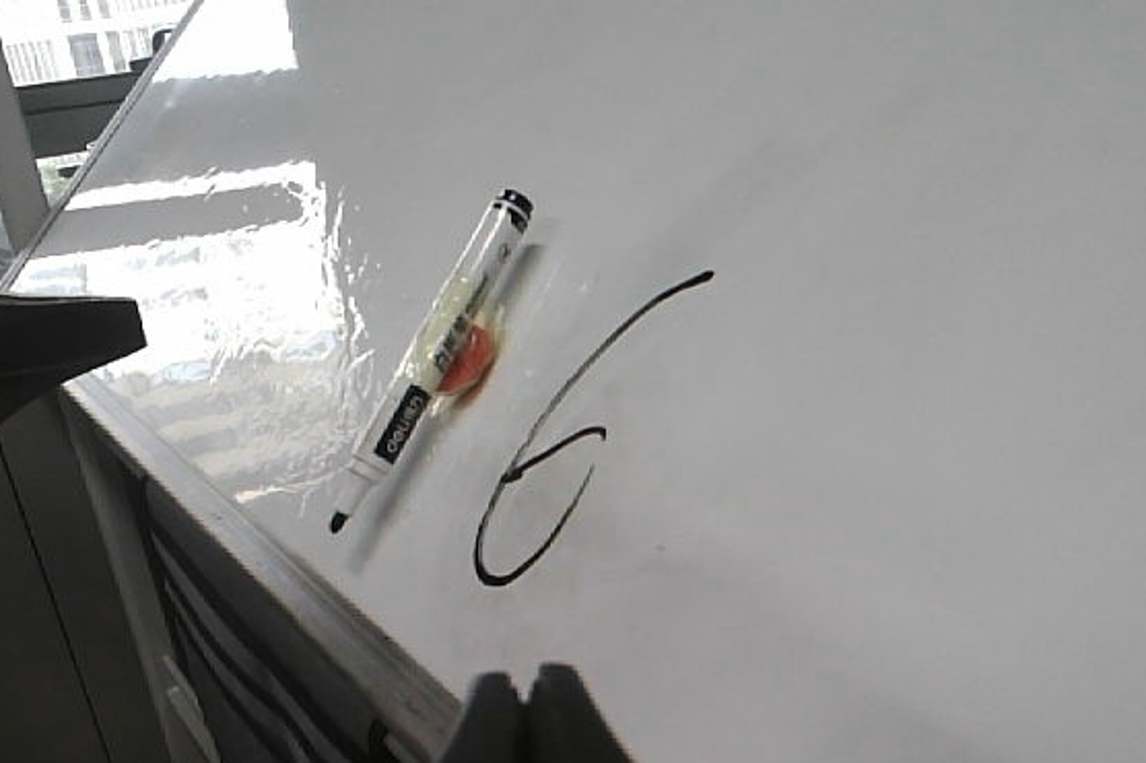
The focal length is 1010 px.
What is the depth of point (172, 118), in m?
0.786
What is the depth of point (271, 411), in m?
0.467
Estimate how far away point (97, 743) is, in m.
1.152
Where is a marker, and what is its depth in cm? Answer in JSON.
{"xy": [431, 351], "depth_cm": 35.5}
